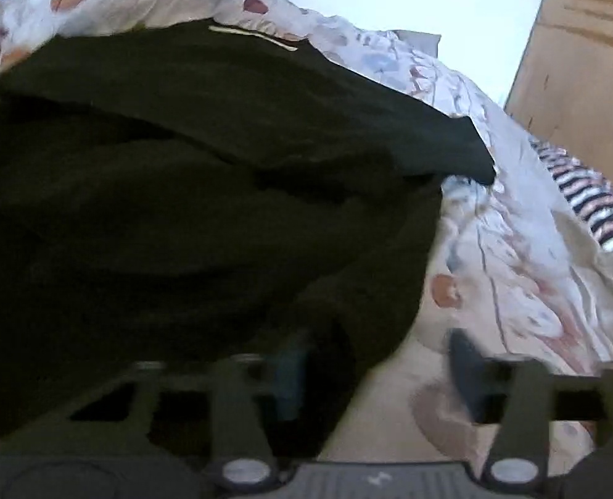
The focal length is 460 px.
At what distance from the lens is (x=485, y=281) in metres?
0.26

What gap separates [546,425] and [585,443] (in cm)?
10.0

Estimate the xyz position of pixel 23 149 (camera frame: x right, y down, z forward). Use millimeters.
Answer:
(-212, -69, 285)

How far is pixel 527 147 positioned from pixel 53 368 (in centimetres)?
66.5

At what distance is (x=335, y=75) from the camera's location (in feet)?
1.82

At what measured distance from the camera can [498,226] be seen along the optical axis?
351mm

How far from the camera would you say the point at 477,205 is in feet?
1.22

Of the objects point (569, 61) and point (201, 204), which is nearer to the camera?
point (201, 204)

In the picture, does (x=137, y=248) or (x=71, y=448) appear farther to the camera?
(x=137, y=248)

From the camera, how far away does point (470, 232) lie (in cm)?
32.0

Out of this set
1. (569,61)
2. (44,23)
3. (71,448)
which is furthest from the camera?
(569,61)

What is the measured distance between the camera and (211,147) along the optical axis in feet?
1.07

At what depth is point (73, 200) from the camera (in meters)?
0.23

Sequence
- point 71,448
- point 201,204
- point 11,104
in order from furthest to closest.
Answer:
point 11,104, point 201,204, point 71,448

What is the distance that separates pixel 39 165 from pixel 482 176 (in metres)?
0.37

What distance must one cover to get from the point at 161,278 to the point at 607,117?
1.11 m

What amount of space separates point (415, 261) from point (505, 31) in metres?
1.47

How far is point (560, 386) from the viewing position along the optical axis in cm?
7.6

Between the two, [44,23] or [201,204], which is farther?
[44,23]

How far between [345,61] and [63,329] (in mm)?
589

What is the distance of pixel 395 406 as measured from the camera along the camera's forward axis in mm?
158

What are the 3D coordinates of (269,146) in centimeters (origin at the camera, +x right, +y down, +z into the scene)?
(-3.0, -8.0, 35.3)

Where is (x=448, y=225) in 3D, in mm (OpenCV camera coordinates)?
(103, -17, 322)
